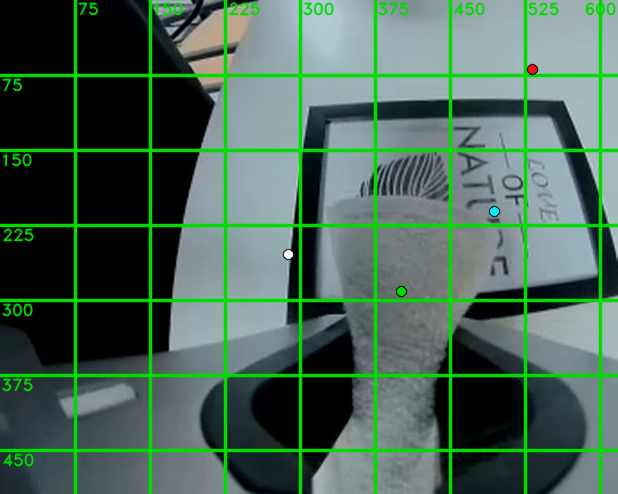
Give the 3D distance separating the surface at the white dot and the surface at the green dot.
3.8 inches
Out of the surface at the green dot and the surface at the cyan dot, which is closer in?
the surface at the green dot
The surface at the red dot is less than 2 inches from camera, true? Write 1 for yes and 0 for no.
0
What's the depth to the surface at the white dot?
6.8 inches
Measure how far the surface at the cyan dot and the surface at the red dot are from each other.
5.7 inches
